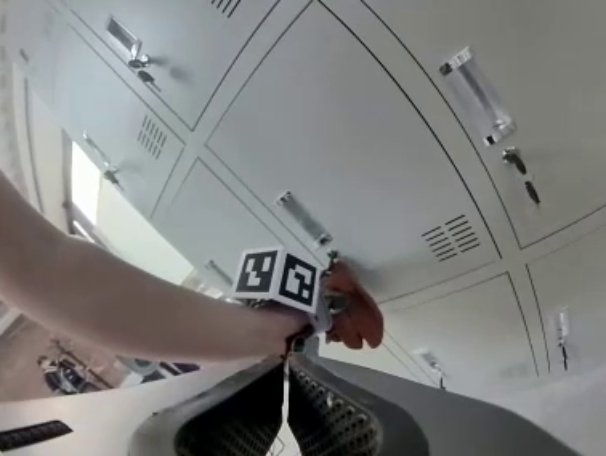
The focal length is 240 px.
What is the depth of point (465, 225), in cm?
27.6
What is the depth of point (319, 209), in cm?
35.5
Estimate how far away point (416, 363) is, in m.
0.49
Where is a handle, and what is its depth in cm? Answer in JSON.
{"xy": [286, 199], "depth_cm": 36.8}
